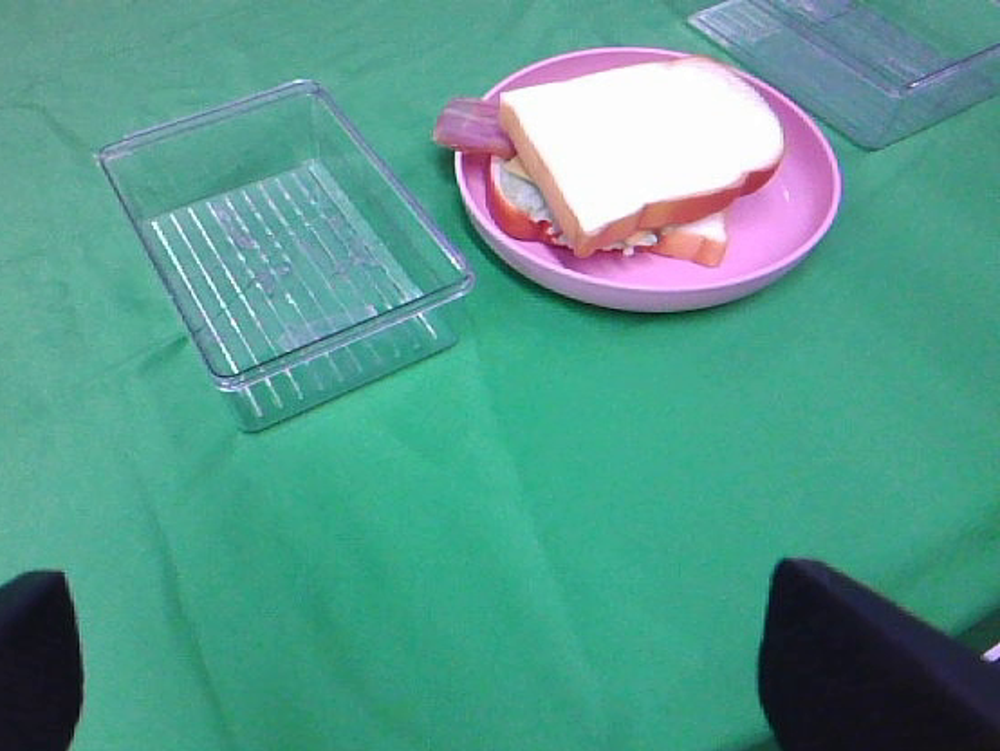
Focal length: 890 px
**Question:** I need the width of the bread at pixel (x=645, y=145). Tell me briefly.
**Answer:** Close to 137 mm.

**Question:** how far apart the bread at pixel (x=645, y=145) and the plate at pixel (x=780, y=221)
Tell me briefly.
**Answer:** Close to 91 mm.

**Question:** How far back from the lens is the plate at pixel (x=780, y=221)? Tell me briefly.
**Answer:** Somewhere near 499 mm.

